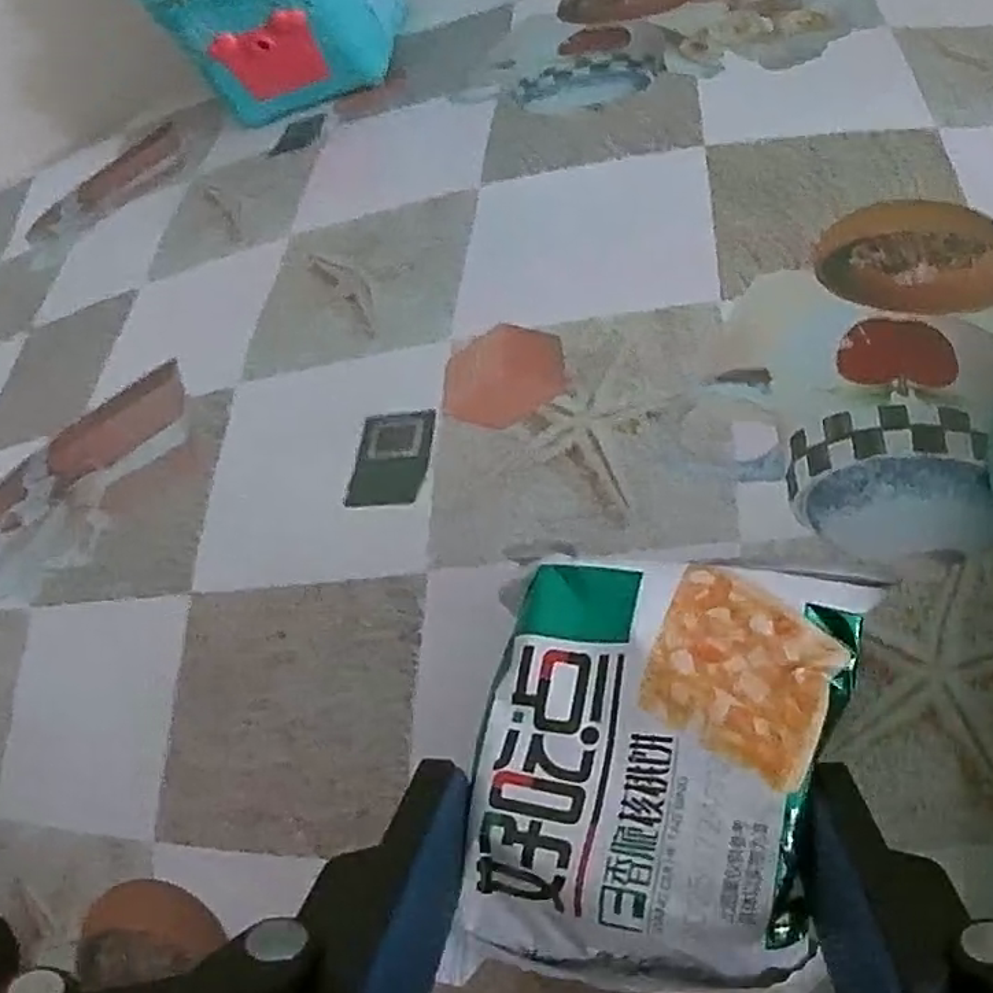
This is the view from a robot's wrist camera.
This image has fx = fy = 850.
- Suppose the image is cut down the middle and the two halves trade places. Would the green-and-white biscuit packet at column 663, row 731 then sit in the left-hand half?
Options: no | yes
- yes
- Someone sees this photo directly on a screen. Which half, left or right, should they look at to find the green-and-white biscuit packet at column 663, row 731?
Options: left | right
- right
- Turned upside down by a half turn, would the image show the teal toy box at column 272, row 18 in its left half?
Options: no | yes
- no
- For a grab at the centre of this view, which way would the grab be too far relative to the teal toy box at column 272, row 18, right or left?
Options: left | right
- right
